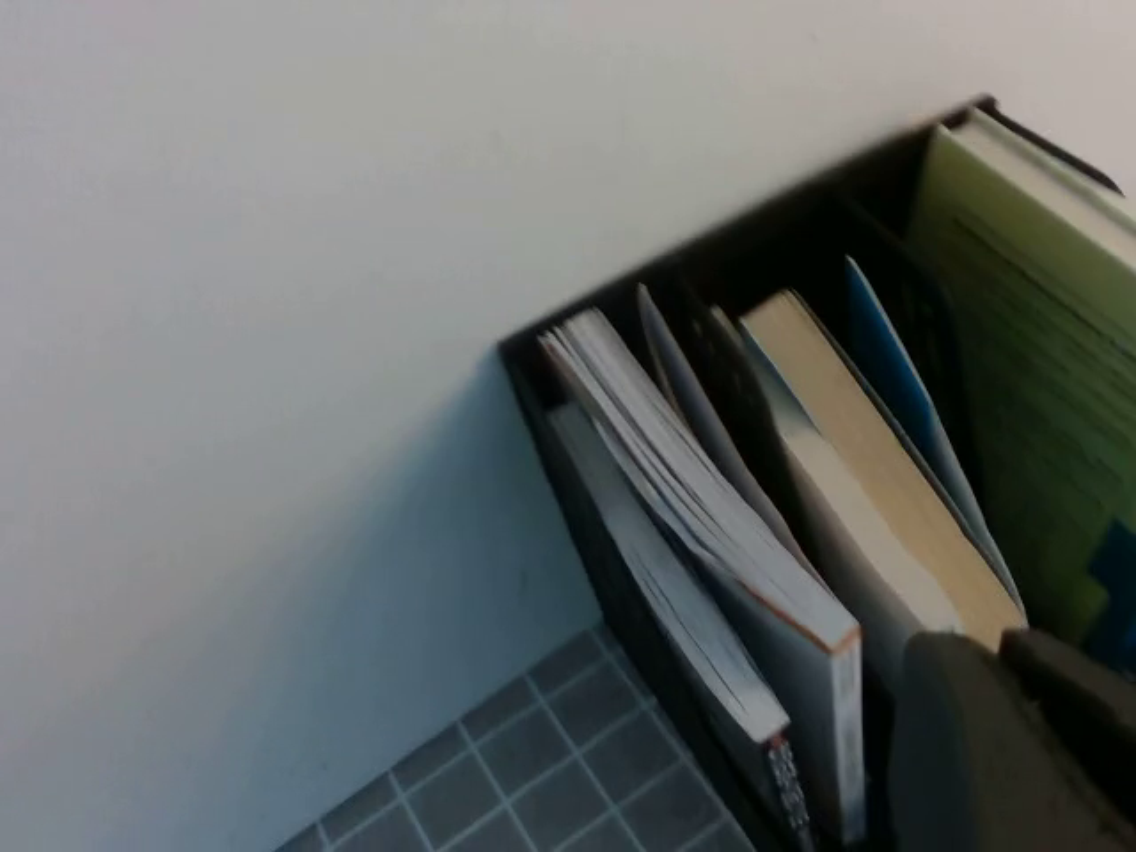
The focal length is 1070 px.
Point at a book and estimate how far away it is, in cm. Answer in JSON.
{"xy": [790, 622], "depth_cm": 35.8}
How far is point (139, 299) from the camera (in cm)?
35.6
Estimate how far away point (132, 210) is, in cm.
33.5
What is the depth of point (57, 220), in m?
0.325
